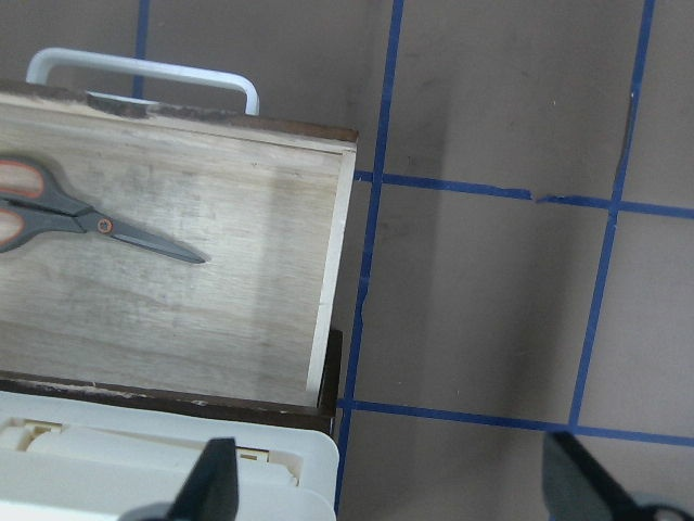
the white bar handle seen at column 47, row 59 from fingertips, gripper axes	Left 22.9 cm, then up 18.1 cm, then forward 21.5 cm.
